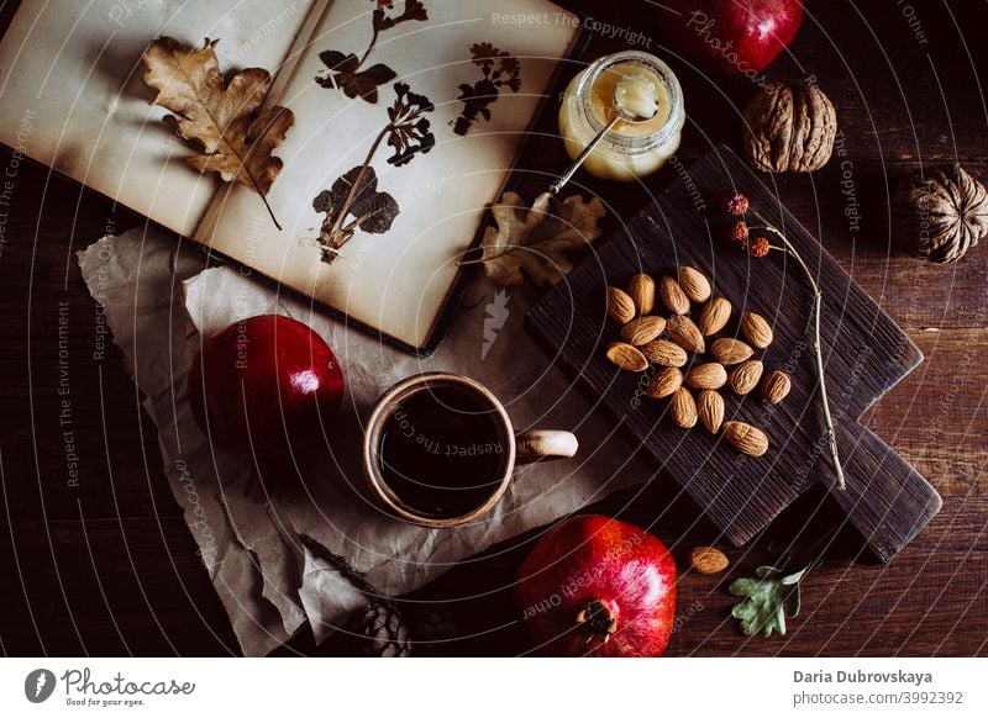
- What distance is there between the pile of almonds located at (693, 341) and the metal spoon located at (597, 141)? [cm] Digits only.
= 11.8
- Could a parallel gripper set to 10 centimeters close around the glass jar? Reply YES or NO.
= YES
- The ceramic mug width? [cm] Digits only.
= 7.9
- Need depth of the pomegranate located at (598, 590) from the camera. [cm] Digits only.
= 70.0
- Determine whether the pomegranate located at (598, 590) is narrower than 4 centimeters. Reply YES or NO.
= NO
